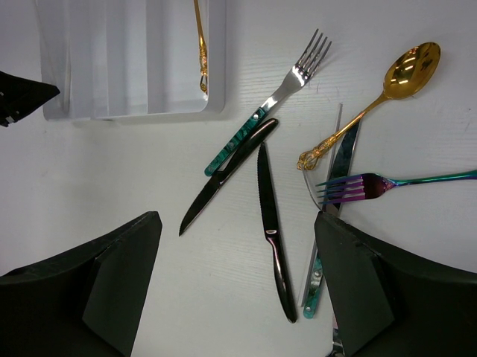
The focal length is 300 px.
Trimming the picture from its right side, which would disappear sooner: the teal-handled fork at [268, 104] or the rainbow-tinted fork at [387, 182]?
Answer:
the rainbow-tinted fork
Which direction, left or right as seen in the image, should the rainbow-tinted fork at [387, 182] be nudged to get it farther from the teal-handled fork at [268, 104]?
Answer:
right
